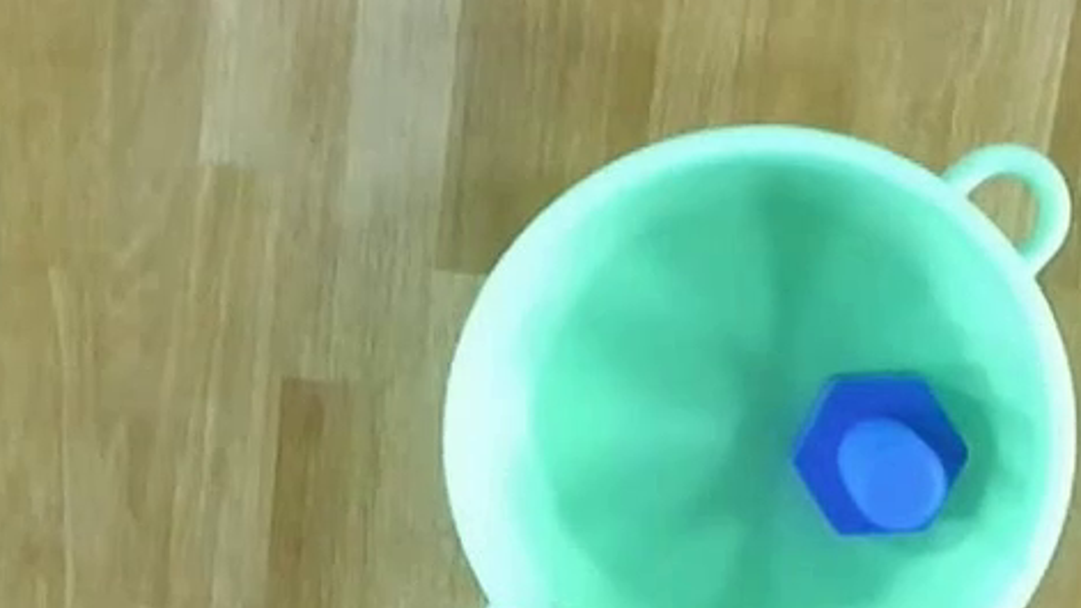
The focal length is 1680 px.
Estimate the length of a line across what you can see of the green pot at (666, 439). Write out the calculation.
Real span: about 15.7 cm
Edge pixels: (444, 439), (1075, 439)
Apparent span = 1075 - 444 = 631 px
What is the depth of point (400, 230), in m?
0.459
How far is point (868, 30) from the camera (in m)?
0.451
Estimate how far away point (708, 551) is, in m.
0.481
